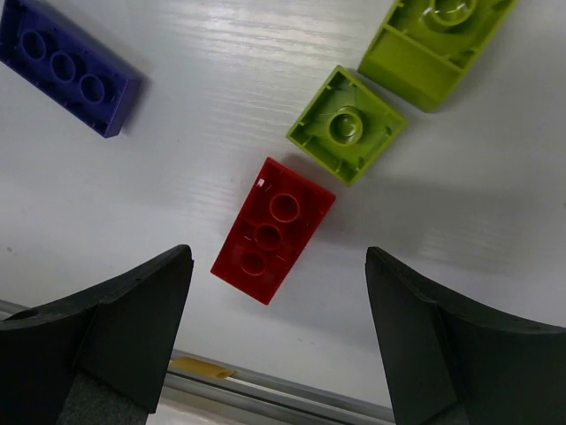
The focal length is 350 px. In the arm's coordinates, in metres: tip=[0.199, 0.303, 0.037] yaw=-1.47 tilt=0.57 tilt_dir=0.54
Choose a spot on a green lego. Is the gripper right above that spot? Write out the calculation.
Green lego: pixel (347, 126)
Going straight down, the gripper lands at: (279, 250)
Offset right in the picture: about 0.027 m
Offset up in the picture: about 0.054 m
Picture right, in the arm's axes = (cos(yaw), sin(yaw)) = (cos(-1.47), sin(-1.47)) = (0.101, -0.995)
Picture up, in the arm's axes = (-sin(yaw), cos(yaw)) = (0.995, 0.101)
Move = offset right * picture right + offset up * picture up = 0.027 * (0.101, -0.995) + 0.054 * (0.995, 0.101) = (0.056, -0.021) m
New position = tip + move = (0.199, 0.303) + (0.056, -0.021) = (0.255, 0.282) m
Distance to move = sqrt(0.056^2 + (-0.021)^2) = 0.060 m
Lined up (within 0.02 m)? 0.060 >= 0.02, so no
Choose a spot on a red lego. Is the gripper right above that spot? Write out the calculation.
Red lego: pixel (286, 207)
Going straight down, the gripper lands at: (279, 250)
Offset right in the picture: about 0.003 m
Offset up in the picture: about 0.019 m
Picture right, in the arm's axes = (cos(yaw), sin(yaw)) = (cos(-1.47), sin(-1.47)) = (0.101, -0.995)
Picture up, in the arm's axes = (-sin(yaw), cos(yaw)) = (0.995, 0.101)
Move = offset right * picture right + offset up * picture up = 0.003 * (0.101, -0.995) + 0.019 * (0.995, 0.101) = (0.019, -0.001) m
New position = tip + move = (0.199, 0.303) + (0.019, -0.001) = (0.218, 0.302) m
Distance to move = sqrt(0.019^2 + (-0.001)^2) = 0.019 m
Lined up (within 0.02 m)? 0.019 < 0.02, so yes
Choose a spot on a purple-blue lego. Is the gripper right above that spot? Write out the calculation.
Purple-blue lego: pixel (44, 46)
Going straight down, the gripper lands at: (279, 250)
Offset right in the picture: about -0.109 m
Offset up in the picture: about 0.083 m
Picture right, in the arm's axes = (cos(yaw), sin(yaw)) = (cos(-1.47), sin(-1.47)) = (0.101, -0.995)
Picture up, in the arm's axes = (-sin(yaw), cos(yaw)) = (0.995, 0.101)
Move = offset right * picture right + offset up * picture up = -0.109 * (0.101, -0.995) + 0.083 * (0.995, 0.101) = (0.072, 0.117) m
New position = tip + move = (0.199, 0.303) + (0.072, 0.117) = (0.271, 0.420) m
Distance to move = sqrt(0.072^2 + 0.117^2) = 0.137 m
Lined up (within 0.02 m)? 0.137 >= 0.02, so no
